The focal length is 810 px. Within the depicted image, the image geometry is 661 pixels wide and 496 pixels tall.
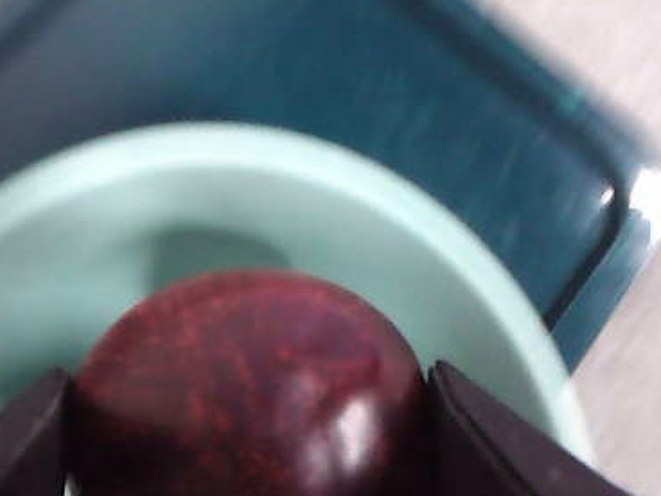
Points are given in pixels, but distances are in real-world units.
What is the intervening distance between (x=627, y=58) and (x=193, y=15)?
0.12 metres

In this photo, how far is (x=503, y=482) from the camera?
94mm

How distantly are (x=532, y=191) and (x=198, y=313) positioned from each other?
131 millimetres

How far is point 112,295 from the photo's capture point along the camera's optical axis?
0.556 feet

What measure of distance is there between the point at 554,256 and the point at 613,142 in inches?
1.38

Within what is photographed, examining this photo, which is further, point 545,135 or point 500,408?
point 545,135

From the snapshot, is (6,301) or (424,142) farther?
(424,142)

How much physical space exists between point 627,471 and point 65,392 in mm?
148

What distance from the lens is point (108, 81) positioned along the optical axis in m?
0.20

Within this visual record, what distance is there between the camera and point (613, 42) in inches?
9.28

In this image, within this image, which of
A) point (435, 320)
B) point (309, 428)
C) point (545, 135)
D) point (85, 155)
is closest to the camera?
point (309, 428)

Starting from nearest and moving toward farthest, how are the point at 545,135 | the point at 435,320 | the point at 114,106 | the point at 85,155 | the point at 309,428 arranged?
1. the point at 309,428
2. the point at 85,155
3. the point at 435,320
4. the point at 114,106
5. the point at 545,135

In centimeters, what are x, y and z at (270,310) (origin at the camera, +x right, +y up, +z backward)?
(-0.8, -0.8, -10.7)

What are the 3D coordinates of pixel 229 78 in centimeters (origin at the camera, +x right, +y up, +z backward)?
(-2.6, 4.3, -20.4)

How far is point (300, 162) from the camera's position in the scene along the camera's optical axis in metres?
0.14

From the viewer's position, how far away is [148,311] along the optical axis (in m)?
0.11

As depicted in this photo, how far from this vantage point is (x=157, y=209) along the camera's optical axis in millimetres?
150

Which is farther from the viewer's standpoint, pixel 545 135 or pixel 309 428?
pixel 545 135

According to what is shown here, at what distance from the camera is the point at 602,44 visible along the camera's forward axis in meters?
0.23

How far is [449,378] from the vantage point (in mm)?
117

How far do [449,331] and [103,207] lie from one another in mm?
67

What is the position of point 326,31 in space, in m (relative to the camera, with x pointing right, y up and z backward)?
(-0.001, 0.057, -0.214)
